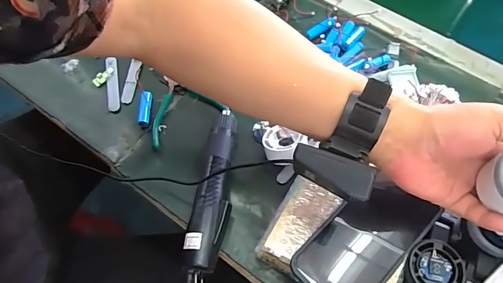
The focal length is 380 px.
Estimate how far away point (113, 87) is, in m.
0.540
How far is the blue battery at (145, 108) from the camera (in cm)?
51.7
